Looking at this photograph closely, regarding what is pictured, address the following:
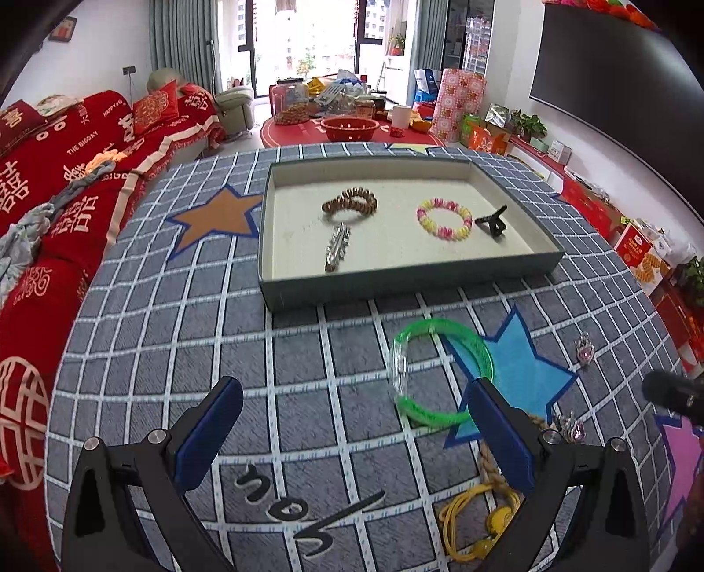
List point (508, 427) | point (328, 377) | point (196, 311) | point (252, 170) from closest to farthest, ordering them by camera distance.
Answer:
point (508, 427), point (328, 377), point (196, 311), point (252, 170)

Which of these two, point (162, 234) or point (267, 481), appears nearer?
point (267, 481)

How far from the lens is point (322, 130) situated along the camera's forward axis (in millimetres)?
877

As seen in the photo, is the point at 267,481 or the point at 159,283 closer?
the point at 267,481

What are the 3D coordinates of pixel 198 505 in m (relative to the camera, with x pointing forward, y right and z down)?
(0.106, -0.092, 0.120)

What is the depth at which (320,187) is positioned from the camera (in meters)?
0.32

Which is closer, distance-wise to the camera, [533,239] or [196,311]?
[196,311]

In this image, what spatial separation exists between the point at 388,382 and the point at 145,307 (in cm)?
21.9

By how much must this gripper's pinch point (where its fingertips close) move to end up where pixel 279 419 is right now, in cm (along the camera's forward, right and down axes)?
(1.7, -4.5, 3.6)

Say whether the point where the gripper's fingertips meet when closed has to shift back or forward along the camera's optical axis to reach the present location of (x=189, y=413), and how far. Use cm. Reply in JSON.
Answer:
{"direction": "back", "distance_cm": 5.5}

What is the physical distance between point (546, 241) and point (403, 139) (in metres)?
0.77

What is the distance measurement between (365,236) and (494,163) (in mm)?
397

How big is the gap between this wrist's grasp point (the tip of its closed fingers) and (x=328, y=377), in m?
0.04

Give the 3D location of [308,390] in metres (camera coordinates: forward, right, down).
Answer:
(0.161, -0.029, 0.056)

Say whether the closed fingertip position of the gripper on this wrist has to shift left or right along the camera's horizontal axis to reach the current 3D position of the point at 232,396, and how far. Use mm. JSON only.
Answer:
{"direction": "left", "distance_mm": 49}

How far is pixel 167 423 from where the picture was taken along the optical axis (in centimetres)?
13.6

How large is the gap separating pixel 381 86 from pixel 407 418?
4.87 m

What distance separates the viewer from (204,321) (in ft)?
0.62

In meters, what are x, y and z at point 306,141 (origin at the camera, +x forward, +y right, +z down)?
(0.781, -0.161, -0.529)

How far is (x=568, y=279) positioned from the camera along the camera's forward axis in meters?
0.24

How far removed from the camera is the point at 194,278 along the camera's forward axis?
21.7 centimetres

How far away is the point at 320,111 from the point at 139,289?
115.7 cm

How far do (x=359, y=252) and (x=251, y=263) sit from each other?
0.10 metres

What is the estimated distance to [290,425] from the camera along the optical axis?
146mm

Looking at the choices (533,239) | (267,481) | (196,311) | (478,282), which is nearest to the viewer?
(267,481)

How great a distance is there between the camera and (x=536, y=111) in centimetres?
153.2

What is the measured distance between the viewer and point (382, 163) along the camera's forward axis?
12.77 inches
